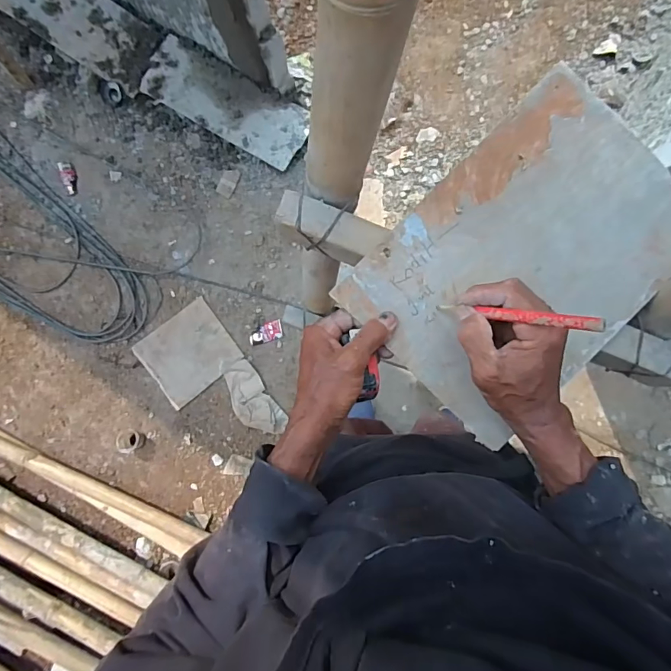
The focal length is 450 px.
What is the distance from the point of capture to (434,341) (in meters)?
0.460

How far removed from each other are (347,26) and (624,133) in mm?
337

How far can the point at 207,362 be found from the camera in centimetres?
146.7

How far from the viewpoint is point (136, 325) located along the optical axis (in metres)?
1.477

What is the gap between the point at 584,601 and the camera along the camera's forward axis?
0.777 ft

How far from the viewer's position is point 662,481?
1456mm

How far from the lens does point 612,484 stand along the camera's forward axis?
38.6 centimetres

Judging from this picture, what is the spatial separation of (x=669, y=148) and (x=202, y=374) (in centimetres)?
132.9

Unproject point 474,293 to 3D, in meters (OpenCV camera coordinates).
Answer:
(0.125, -0.037, 0.402)

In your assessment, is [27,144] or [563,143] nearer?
[563,143]

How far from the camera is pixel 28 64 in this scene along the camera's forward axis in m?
1.513

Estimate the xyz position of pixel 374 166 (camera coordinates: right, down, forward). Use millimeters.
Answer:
(133, -574, 1522)

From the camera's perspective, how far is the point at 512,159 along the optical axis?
45.3 centimetres

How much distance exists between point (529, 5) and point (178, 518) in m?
2.018

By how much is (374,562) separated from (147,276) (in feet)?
4.661

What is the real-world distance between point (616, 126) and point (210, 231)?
1274 millimetres

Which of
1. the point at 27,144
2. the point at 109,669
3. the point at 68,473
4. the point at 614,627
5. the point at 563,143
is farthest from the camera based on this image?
the point at 27,144

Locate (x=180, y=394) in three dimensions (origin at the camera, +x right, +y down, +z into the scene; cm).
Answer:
(-50.5, 19.2, 145.8)

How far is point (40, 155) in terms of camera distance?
4.935 ft

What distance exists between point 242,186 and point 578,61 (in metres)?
1.172

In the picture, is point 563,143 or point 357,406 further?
point 357,406

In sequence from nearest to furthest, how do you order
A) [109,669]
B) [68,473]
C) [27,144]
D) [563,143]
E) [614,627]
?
[614,627] → [109,669] → [563,143] → [68,473] → [27,144]

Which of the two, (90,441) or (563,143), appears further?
(90,441)
